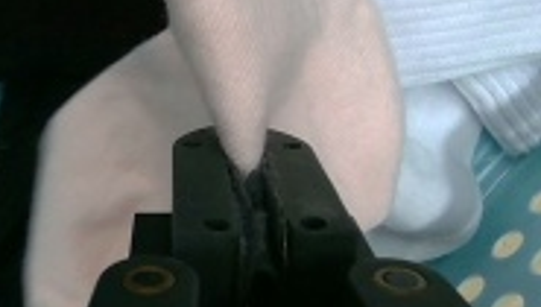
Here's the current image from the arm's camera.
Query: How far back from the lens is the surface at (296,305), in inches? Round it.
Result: 3 in
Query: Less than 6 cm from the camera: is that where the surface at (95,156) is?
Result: Nope
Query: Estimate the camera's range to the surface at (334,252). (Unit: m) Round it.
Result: 0.08 m
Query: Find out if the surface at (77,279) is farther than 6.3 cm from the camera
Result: Yep
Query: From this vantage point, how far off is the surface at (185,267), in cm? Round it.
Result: 7 cm
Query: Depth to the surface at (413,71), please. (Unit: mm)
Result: 164 mm
